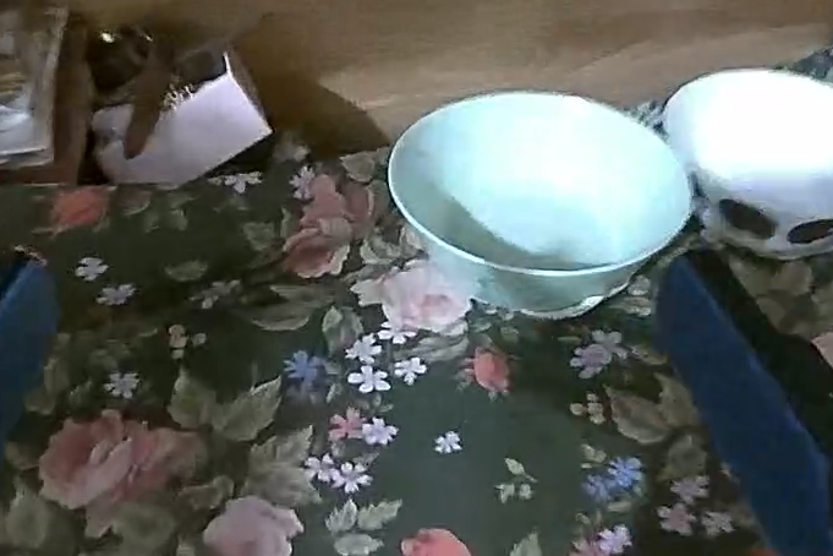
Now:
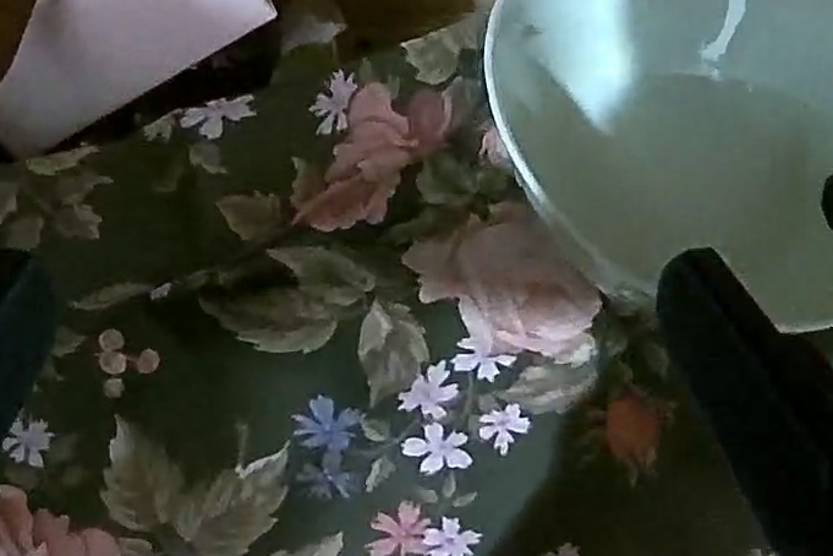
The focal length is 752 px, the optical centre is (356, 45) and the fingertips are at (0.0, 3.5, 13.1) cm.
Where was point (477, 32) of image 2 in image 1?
[385, 157]
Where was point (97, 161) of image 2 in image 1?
[188, 188]
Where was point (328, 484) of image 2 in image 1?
[304, 397]
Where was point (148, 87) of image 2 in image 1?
[209, 167]
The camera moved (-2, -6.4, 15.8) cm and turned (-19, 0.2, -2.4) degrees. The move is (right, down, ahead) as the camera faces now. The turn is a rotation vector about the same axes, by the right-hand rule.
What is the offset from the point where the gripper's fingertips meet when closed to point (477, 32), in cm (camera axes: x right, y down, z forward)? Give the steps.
Match in image 1: (385, 157)
Lens distortion: small
Without the rotation = (385, 157) rotated by (19, -0.2, 2.4) degrees = (383, -94)
Disparity in y = -94 - 32 = -126 px
Pixels from centre = -94 - 45 = -139 px
Depth = (focal length × move down - pixels from centre × move ahead) / disparity = (752 × (-6.4) - (-139) × 15.8) / (-126) = (-4812.8 - (-2196.2)) / (-126) = -2616.6 / (-126) = 20.8 cm
Right of the camera = (x - centre x) × depth / focal length = (477 - 356) × 20.8 / 752 = 3.3 cm
Down from the camera = (y - centre y) × depth / focal length = (32 - 45) × 20.8 / 752 = -0.4 cm
Offset = (right, down, depth) - fingertips = (3.3, -0.4, 20.8) - (0.0, 3.5, 13.1) = (3.3, -3.9, 7.7) cm
Between the fingers? no
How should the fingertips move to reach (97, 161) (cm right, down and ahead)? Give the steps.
Match in image 1: (188, 188)
Lens distortion: small
Without the rotation = (188, 188) rotated by (19, -0.2, 2.4) degrees = (186, -71)
Disparity in y = -71 - 161 = -232 px
Pixels from centre = -71 - 45 = -116 px
Depth = (focal length × move down - pixels from centre × move ahead) / disparity = (752 × (-6.4) - (-116) × 15.8) / (-232) = (-4812.8 - (-1832.8)) / (-232) = -2980 / (-232) = 12.8 cm
Right of the camera ≈ -4.6 cm
Down from the camera ≈ 2.1 cm
Offset = (right, down, depth) - fingertips = (-4.6, 2.1, 12.8) - (0.0, 3.5, 13.1) = (-4.6, -1.4, -0.3) cm
Between the fingers? maybe
